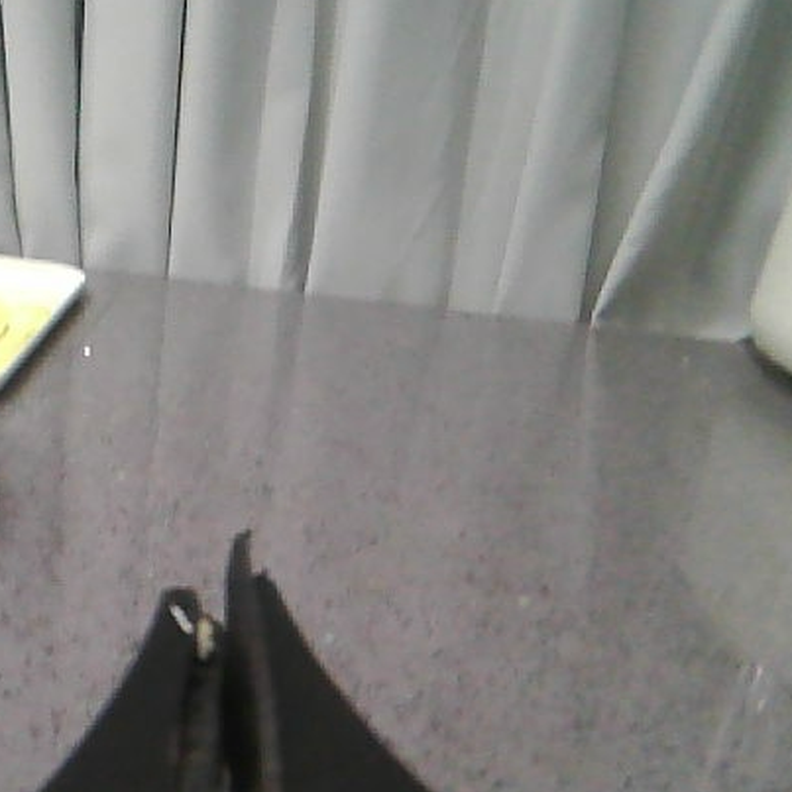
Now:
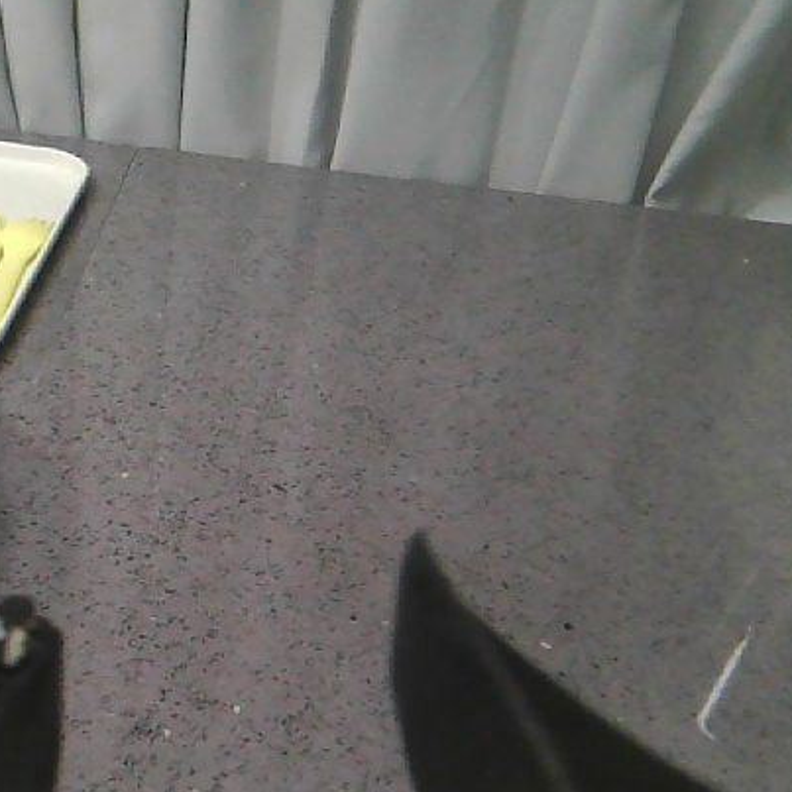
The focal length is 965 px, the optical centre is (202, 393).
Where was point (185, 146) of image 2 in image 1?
[173, 272]
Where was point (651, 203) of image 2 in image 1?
[598, 322]
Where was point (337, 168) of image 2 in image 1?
[310, 291]
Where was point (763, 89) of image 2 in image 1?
[683, 220]
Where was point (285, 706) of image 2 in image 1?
hidden
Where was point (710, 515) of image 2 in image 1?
[673, 520]
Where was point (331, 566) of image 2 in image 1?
[319, 540]
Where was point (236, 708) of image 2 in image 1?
hidden
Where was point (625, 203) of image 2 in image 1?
[574, 321]
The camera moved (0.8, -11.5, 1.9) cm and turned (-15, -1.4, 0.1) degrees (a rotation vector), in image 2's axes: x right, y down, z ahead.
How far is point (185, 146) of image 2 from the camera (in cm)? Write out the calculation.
Same point in image 1: (173, 272)
Lens distortion: small
Corrected for the turn = (173, 272) rotated by (15, 1.4, -0.1) degrees = (195, 0)
Disparity in y = 0 - 146 = -146 px
Pixels from centre = 0 - 393 = -393 px
Depth = (focal length * move down - pixels from centre * move ahead) / disparity = (965 * (-11.5) - (-393) * 1.9) / (-146) = (-11097.5 - (-746.7)) / (-146) = -10350.8 / (-146) = 70.9 cm
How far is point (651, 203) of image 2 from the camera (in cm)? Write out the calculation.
Same point in image 1: (598, 322)
Lens distortion: small
Corrected for the turn = (598, 322) rotated by (15, 1.4, -0.1) degrees = (649, 54)
Disparity in y = 54 - 203 = -149 px
Pixels from centre = 54 - 393 = -339 px
Depth = (focal length * move down - pixels from centre * move ahead) / disparity = (965 * (-11.5) - (-339) * 1.9) / (-149) = (-11097.5 - (-644.1)) / (-149) = -10453.4 / (-149) = 70.2 cm
